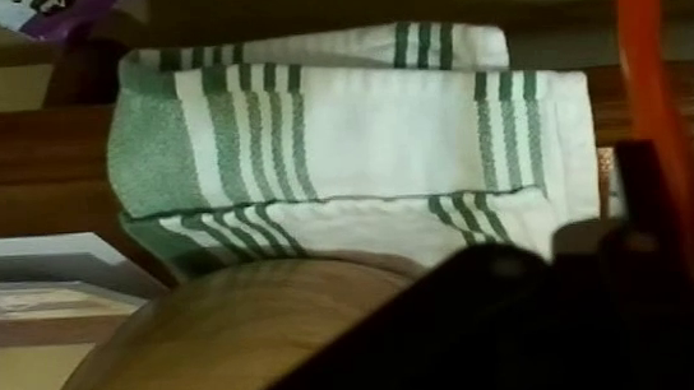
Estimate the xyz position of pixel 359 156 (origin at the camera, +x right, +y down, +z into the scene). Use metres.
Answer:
(0.006, -0.019, 0.459)

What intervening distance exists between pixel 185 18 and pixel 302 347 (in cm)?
27.2

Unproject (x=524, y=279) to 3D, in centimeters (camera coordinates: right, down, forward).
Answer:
(2.2, 1.1, 11.6)

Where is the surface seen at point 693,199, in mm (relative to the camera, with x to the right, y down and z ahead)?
(56, 1, 145)

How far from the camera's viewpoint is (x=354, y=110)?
450 millimetres

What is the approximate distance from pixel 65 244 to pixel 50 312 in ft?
0.38

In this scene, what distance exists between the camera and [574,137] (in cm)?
43.0

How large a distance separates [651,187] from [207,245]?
41.0 cm

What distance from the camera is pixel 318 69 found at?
0.45 meters

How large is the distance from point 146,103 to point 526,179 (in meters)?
0.19

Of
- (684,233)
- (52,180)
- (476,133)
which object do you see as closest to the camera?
(684,233)

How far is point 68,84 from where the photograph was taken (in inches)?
21.95

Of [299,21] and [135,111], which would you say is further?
[299,21]

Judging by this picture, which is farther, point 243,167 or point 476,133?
point 243,167

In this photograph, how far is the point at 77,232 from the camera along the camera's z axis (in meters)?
0.56

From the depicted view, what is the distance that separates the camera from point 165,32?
66.0 cm

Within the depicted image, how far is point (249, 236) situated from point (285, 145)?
0.07 metres

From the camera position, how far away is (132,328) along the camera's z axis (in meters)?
0.52

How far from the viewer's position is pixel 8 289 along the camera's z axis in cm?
63.7

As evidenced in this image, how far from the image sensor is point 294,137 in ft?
1.52

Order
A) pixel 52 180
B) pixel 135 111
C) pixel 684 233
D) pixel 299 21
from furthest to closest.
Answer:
pixel 299 21, pixel 52 180, pixel 135 111, pixel 684 233

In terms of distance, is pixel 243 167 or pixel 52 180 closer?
pixel 243 167

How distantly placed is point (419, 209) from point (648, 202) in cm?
33.4
